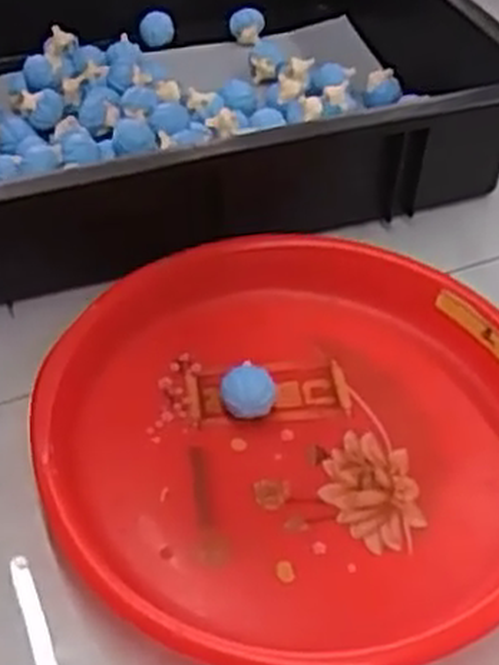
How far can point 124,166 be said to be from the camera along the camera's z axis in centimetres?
50.1

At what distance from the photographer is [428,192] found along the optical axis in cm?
62.6

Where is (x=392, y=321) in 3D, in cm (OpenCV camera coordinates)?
(7.9, -0.7, 55.0)

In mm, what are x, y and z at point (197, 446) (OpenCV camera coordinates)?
(-27, 57, 498)

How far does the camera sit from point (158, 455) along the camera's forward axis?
491 mm

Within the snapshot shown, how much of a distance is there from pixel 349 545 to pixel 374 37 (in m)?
0.460

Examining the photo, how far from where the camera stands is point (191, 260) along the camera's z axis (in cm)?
55.2

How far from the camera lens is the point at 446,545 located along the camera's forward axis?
0.455m

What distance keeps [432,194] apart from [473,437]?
193 millimetres

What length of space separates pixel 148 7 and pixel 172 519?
0.440m

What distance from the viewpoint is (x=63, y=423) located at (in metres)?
0.488

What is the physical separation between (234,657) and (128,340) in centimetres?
19.1

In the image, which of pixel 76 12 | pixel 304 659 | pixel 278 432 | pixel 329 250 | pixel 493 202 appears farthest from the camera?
pixel 76 12

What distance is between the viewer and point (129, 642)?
16.66 inches

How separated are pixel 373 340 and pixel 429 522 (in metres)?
0.117

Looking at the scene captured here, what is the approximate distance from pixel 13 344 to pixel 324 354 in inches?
6.91

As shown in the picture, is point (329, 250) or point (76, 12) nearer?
point (329, 250)

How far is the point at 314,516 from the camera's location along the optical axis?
46.8 centimetres

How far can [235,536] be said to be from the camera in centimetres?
45.9

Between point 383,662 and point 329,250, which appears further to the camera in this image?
point 329,250

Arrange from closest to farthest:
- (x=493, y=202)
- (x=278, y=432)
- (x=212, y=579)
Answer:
(x=212, y=579), (x=278, y=432), (x=493, y=202)

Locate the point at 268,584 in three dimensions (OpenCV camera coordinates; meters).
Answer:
(0.008, 0.110, 0.442)

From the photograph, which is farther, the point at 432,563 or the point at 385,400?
the point at 385,400
